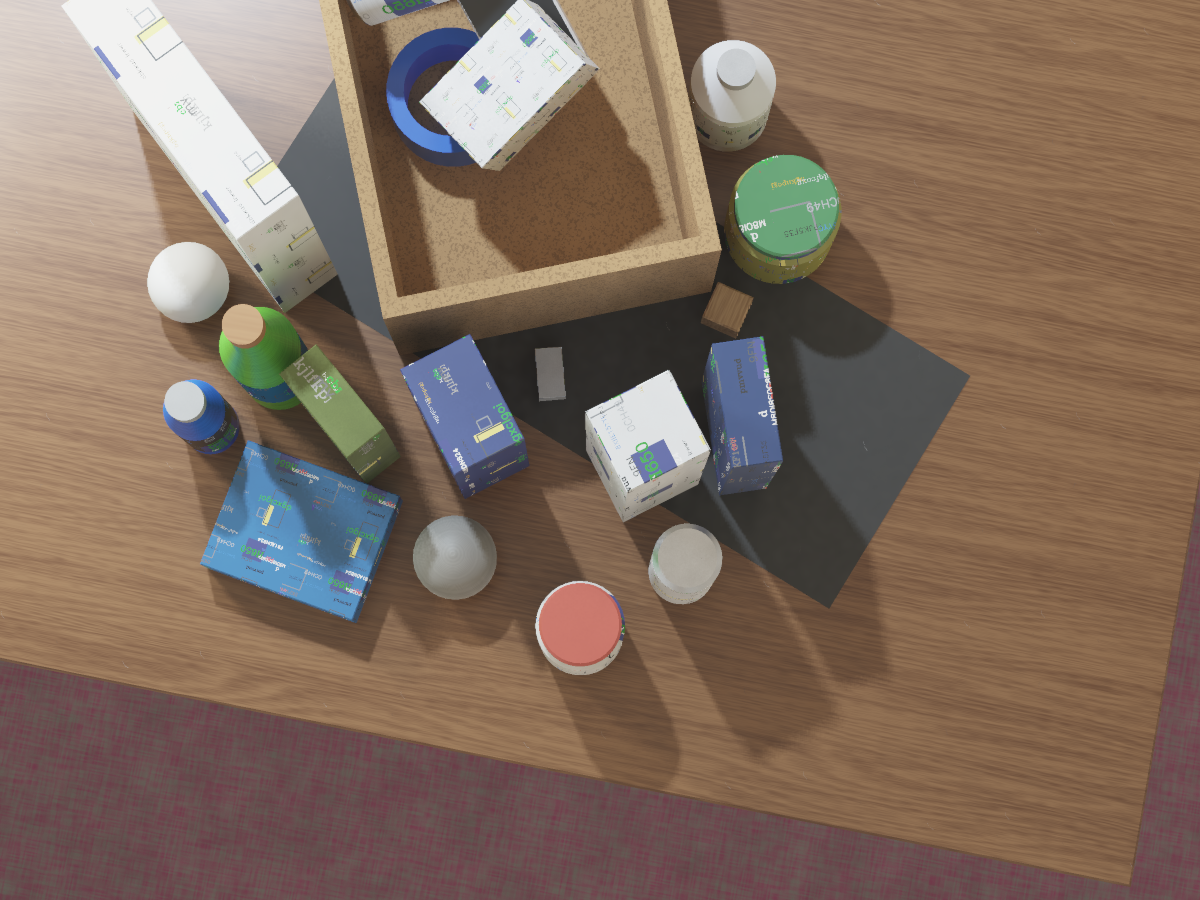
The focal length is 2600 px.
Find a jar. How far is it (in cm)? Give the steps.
Location: (782, 219)
Endpoints: (730, 198), (833, 239)
Size in the image = √((833 - 730)² + (239 - 198)²) = 111 px
Actual size ≈ 8.7 cm
Distance from the camera = focal length × actual size / size in the image = 2600 × 8.7 / 111 = 203.8 cm
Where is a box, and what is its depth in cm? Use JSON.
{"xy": [741, 416], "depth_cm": 192.6}
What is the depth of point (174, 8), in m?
2.156
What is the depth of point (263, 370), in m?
1.959
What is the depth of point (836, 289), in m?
2.129
